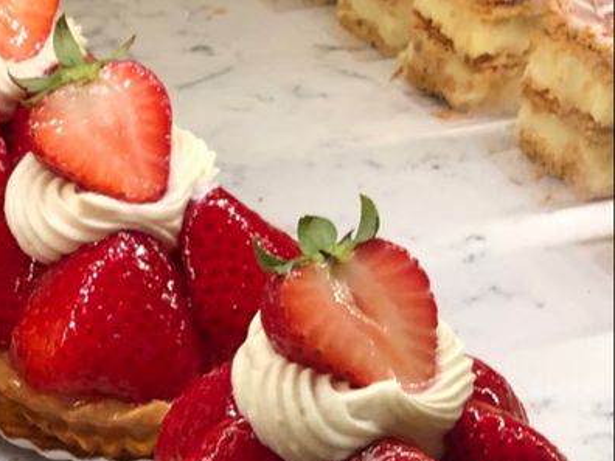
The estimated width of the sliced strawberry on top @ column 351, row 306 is 2.9 centimetres.
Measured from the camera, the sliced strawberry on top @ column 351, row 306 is 57.2 centimetres away.
